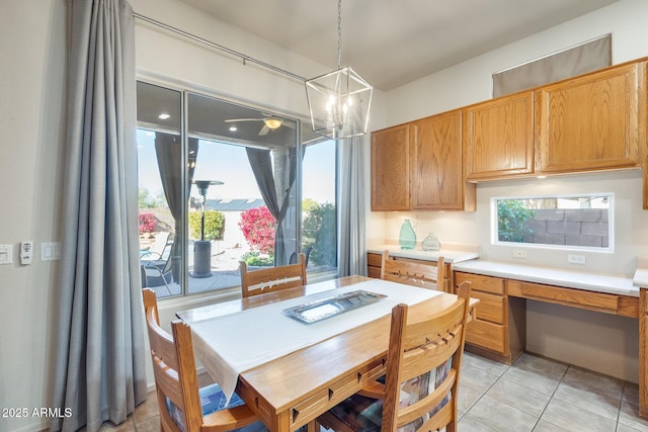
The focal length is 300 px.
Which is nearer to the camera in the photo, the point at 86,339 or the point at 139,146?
the point at 86,339

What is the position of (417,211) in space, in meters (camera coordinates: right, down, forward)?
(1.16, -0.05, 3.68)

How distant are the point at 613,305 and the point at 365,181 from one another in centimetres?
253

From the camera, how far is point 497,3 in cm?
236

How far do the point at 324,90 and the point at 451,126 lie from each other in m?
1.36

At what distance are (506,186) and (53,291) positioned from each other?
12.4 feet

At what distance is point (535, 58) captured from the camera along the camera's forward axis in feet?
9.08

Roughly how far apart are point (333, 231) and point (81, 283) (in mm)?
2426

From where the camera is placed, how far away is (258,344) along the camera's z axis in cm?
122

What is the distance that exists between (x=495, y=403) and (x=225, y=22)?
3677mm

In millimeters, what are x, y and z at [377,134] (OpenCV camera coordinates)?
(683, -1054, 3822)

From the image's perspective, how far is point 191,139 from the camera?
251 centimetres

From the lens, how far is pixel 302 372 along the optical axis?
102cm

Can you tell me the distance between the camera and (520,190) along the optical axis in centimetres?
291

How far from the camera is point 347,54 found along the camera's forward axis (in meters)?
3.11

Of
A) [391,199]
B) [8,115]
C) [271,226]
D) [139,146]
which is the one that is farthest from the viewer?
[391,199]

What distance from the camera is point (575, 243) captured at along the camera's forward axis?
103 inches

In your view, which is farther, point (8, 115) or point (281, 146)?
point (281, 146)

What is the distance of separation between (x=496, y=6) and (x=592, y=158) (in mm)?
1412

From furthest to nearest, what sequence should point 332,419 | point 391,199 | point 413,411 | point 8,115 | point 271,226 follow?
point 391,199, point 271,226, point 8,115, point 332,419, point 413,411

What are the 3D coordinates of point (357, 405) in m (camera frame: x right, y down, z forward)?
(0.15, 0.83, 1.30)

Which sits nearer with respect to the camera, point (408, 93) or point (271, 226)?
point (271, 226)

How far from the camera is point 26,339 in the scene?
177cm
